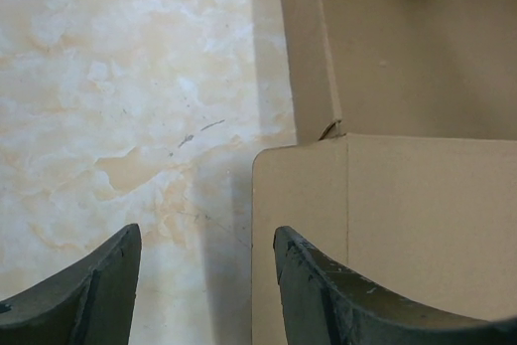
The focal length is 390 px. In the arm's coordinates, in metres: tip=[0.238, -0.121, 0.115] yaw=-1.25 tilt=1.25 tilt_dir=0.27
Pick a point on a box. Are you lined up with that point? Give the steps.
Box: pixel (399, 181)
Going straight down, the gripper lands at: (190, 276)
Error right in the picture ≈ 0.115 m
Error up in the picture ≈ 0.047 m
Picture right, in the arm's axes = (cos(yaw), sin(yaw)) = (cos(-1.25), sin(-1.25)) = (0.315, -0.949)
Picture up, in the arm's axes = (-sin(yaw), cos(yaw)) = (0.949, 0.315)
Move = error right × picture right + error up × picture up = 0.115 × (0.315, -0.949) + 0.047 × (0.949, 0.315) = (0.081, -0.094) m
Target = tip + move = (0.238, -0.121) + (0.081, -0.094) = (0.319, -0.215) m
Length of the move = √(0.081² + (-0.094)²) = 0.124 m
Lined up (within 0.02 m)? 0.124 ≥ 0.02, so no
